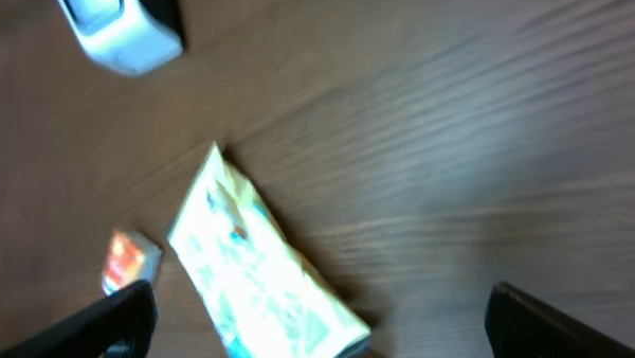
<question>Which one's nearer, the point at [264, 198] or the point at [420, 263]?</question>
<answer>The point at [420, 263].</answer>
<question>whats closer to the camera the scanner seen at [121, 23] or the point at [88, 196]</question>
<answer>The scanner seen at [121, 23].</answer>
<question>The point at [397, 265] is how far from the camera in mm?</question>
<answer>286 mm.</answer>
<question>What depth would a depth sensor at the camera report for the point at [227, 162] in mm?</question>
<answer>344 mm.</answer>
<question>I'd like the distance from the camera to the packet seen at [264, 271]. Report lengths in mm.</question>
<answer>301 mm.</answer>
<question>Looking at this photo, what's the depth of the point at [473, 63] in mm?</question>
<answer>258 mm.</answer>
